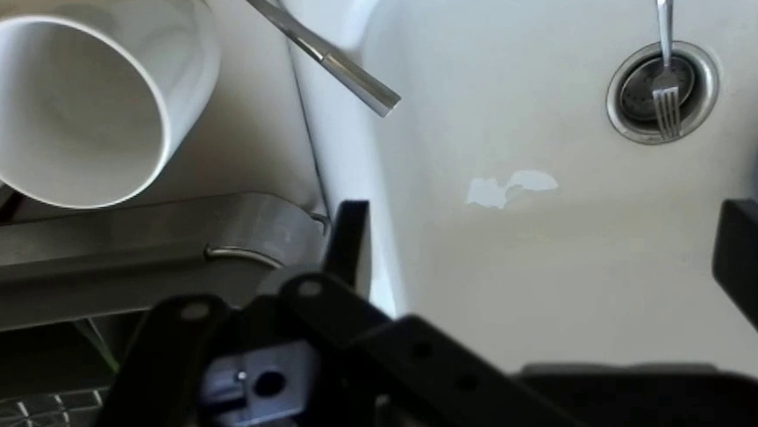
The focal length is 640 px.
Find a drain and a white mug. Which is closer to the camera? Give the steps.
Drain: at (632, 83), depth ≈ 66.3 cm
White mug: at (86, 77), depth ≈ 38.3 cm
Comparison: 38.3 < 66.3
Answer: white mug
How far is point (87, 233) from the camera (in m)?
0.39
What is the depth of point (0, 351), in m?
0.38
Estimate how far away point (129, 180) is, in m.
0.32
